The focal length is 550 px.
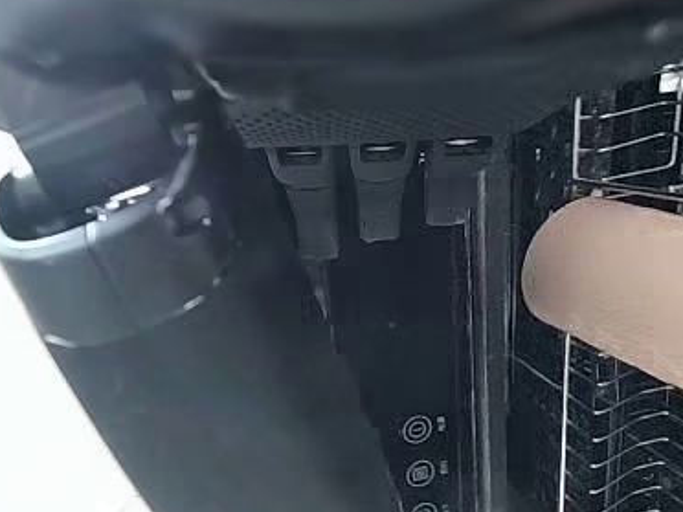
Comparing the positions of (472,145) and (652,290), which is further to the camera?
(652,290)

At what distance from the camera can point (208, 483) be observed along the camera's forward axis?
7.6 cm

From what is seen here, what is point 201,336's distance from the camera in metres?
0.064

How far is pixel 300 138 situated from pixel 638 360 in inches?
9.67

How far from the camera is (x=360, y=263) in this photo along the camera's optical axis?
193 millimetres

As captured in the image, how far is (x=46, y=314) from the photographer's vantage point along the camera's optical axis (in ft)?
0.195

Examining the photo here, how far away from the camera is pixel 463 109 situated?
0.070 meters

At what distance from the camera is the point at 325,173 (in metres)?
0.118

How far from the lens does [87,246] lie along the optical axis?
5.6 centimetres

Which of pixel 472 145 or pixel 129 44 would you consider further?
pixel 472 145

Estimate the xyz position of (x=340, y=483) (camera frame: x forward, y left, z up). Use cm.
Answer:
(8.7, 0.0, -3.7)

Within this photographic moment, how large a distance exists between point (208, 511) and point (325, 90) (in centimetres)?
6.1

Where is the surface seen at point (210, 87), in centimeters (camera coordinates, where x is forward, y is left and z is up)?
(6.1, 1.5, 1.8)

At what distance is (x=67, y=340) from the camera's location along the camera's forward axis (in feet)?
0.201

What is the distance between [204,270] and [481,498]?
0.658 ft

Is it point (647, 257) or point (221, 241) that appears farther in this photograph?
point (647, 257)

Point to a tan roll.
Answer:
(672,296)
